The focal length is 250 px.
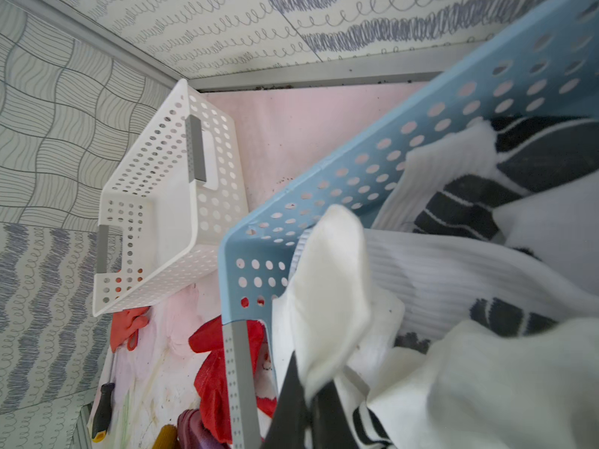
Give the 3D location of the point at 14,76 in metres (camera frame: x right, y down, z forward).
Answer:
(-0.444, -0.215, 0.393)

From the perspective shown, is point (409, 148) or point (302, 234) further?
point (302, 234)

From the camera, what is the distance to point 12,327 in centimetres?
47.0

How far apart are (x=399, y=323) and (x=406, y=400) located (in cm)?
3.3

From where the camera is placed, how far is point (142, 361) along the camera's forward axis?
44.4 centimetres

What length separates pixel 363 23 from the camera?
22.2 cm

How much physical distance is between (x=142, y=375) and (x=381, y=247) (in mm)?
481

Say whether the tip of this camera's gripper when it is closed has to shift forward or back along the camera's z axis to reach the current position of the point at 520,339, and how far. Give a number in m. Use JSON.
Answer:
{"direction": "back", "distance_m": 0.024}

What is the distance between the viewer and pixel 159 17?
334 millimetres

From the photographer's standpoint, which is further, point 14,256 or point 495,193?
point 14,256

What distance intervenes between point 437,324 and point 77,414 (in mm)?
831

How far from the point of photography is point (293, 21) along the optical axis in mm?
251

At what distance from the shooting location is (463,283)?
0.115 metres

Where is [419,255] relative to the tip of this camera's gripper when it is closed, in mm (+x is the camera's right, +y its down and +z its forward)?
(62, -34, 38)

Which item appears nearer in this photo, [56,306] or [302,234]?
[302,234]

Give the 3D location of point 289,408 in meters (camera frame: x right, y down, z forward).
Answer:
(-0.003, 0.045, 0.067)

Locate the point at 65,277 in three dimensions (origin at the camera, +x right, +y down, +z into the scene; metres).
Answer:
(-0.463, 0.099, 0.507)

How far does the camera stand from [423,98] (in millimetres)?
119

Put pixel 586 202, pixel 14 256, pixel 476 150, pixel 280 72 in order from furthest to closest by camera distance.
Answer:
pixel 14 256
pixel 280 72
pixel 476 150
pixel 586 202

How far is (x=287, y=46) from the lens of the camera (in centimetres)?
29.6

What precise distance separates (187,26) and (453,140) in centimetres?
37.2

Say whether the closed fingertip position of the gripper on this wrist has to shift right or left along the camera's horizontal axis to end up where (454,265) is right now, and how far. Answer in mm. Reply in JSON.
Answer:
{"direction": "right", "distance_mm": 71}

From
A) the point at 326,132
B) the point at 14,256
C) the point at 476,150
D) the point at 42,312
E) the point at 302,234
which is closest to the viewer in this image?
the point at 476,150

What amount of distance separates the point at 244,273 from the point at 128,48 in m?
0.499

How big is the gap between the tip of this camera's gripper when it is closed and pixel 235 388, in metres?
0.098

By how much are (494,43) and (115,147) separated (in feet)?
2.006

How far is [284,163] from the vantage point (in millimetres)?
293
